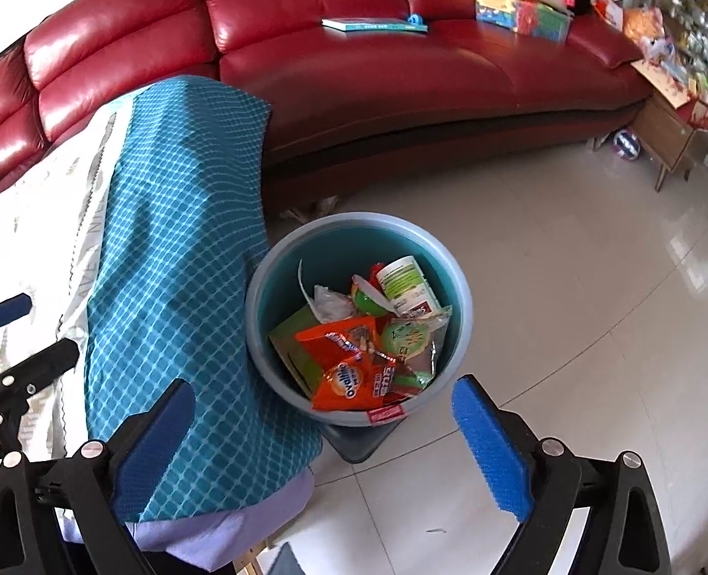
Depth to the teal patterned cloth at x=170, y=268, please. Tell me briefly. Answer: From the viewpoint of this photo, the teal patterned cloth at x=170, y=268 is 257 mm away.
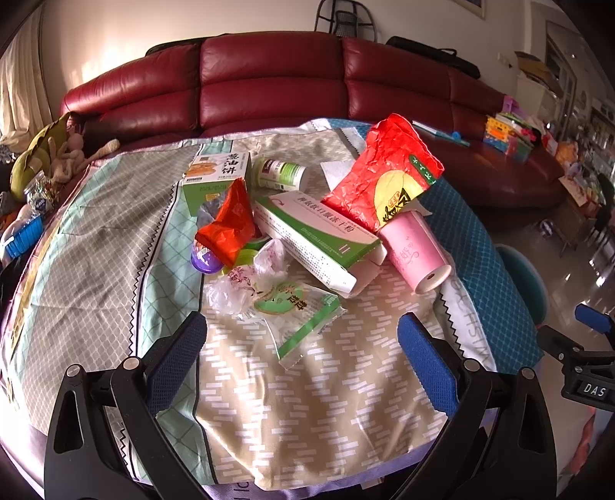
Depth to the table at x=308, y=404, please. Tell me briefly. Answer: From the viewpoint of this photo, the table at x=308, y=404 is 171 mm away.
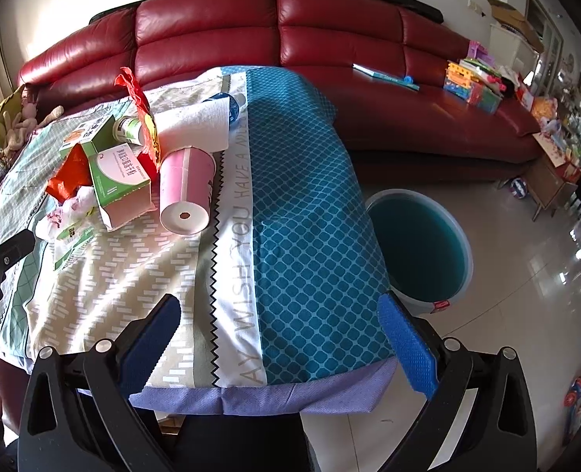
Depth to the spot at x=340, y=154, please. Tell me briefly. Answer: From the viewpoint of this photo, the spot at x=340, y=154 is 348 mm away.
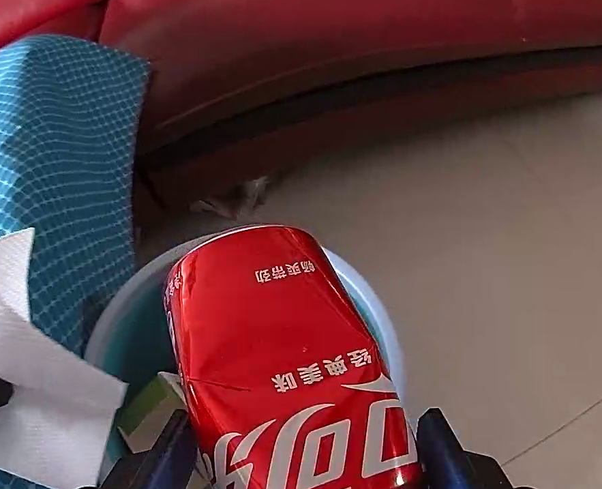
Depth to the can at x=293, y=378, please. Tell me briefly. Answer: From the viewpoint of this photo, the can at x=293, y=378 is 98 mm away.
